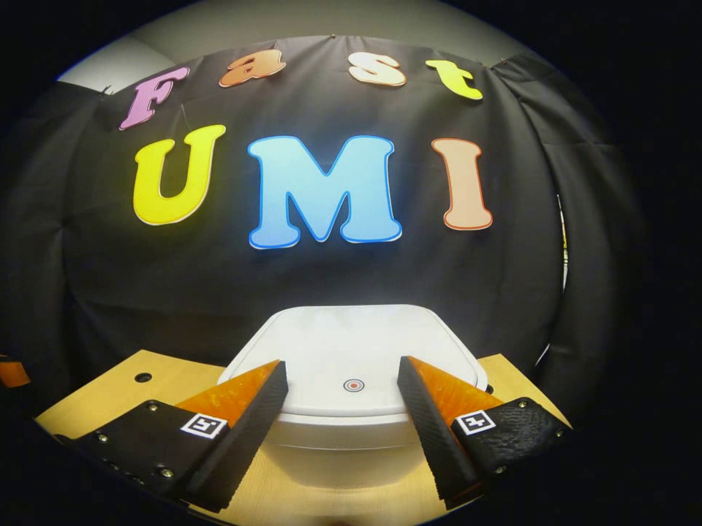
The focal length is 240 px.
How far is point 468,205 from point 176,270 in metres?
0.725

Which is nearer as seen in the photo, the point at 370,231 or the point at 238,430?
the point at 238,430

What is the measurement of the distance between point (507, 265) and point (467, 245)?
14.7cm

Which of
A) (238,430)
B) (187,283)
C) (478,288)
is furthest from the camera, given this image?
(478,288)

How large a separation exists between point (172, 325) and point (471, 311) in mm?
776

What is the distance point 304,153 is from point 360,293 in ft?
1.229

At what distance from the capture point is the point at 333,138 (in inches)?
18.31

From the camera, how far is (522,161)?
19.15 inches

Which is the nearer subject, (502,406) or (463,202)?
(502,406)

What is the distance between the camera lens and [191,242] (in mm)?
448

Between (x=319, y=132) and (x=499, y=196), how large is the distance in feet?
1.604

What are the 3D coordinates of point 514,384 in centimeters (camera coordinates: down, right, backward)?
(31.0, 37.8, -36.3)

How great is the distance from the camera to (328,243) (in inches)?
19.06

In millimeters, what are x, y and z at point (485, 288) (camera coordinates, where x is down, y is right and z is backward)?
(73, 348, -528)

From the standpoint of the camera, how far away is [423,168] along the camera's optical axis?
0.486 metres

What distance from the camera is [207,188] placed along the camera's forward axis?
442 millimetres

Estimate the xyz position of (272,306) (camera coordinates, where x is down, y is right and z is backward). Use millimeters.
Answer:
(108, -172, -487)

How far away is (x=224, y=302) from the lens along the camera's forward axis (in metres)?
0.472

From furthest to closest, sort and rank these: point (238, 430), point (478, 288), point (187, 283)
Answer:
point (478, 288), point (187, 283), point (238, 430)

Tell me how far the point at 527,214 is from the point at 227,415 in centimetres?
74.4

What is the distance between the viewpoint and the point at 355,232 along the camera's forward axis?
48.5 cm

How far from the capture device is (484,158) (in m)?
0.493
